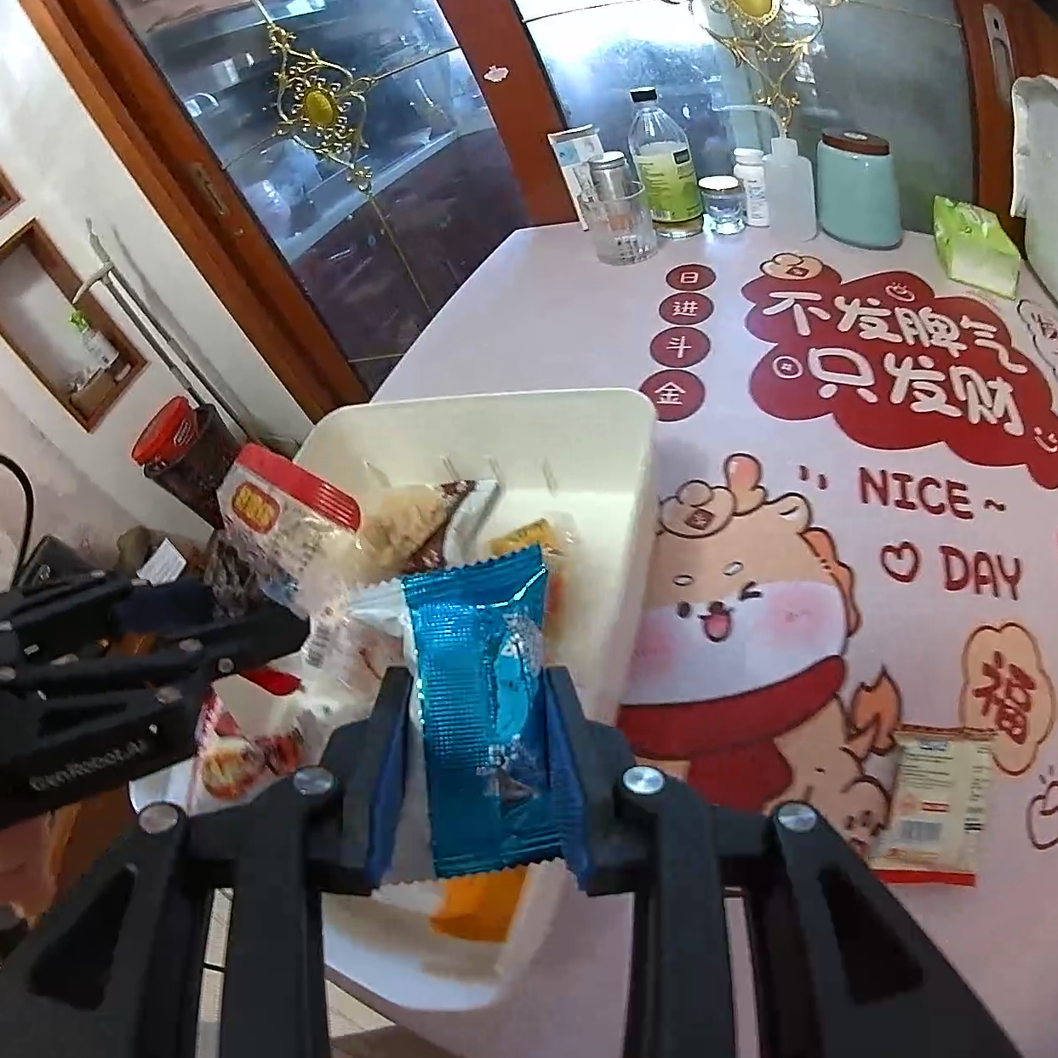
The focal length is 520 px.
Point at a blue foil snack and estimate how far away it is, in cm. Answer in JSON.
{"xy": [485, 685], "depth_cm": 10.9}
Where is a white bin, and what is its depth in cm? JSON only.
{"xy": [609, 437], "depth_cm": 30.1}
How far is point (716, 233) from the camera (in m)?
0.508
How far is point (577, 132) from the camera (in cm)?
51.5
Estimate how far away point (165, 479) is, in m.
1.155
